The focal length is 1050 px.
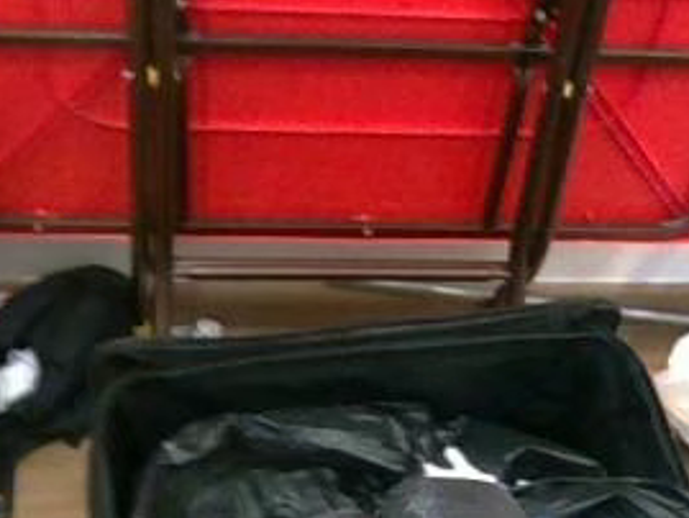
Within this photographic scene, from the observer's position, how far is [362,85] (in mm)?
1022

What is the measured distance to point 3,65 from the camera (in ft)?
3.194

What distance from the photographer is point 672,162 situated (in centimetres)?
112.0

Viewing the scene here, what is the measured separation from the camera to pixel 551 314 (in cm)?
88.2

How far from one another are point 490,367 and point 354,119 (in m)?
0.296

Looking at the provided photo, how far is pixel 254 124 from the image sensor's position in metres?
1.035

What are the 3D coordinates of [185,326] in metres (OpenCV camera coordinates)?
(-0.185, 0.081, 1.211)

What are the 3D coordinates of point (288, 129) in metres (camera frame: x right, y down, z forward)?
(-0.055, -0.125, 1.043)

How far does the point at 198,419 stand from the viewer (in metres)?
0.838

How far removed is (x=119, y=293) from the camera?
115.6 centimetres

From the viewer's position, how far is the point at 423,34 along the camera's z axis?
3.272 feet

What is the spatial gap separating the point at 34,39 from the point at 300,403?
1.350 ft

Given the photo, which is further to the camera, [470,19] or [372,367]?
[470,19]

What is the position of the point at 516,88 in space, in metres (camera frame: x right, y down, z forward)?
(0.167, -0.163, 1.032)

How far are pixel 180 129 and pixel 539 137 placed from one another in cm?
34.2

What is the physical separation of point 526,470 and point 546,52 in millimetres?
391

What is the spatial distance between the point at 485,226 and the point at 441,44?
218 millimetres

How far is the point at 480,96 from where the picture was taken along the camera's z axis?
1.040 meters

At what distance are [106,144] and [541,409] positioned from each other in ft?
1.611

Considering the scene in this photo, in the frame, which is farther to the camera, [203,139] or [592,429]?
[203,139]

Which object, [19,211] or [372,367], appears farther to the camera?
[19,211]
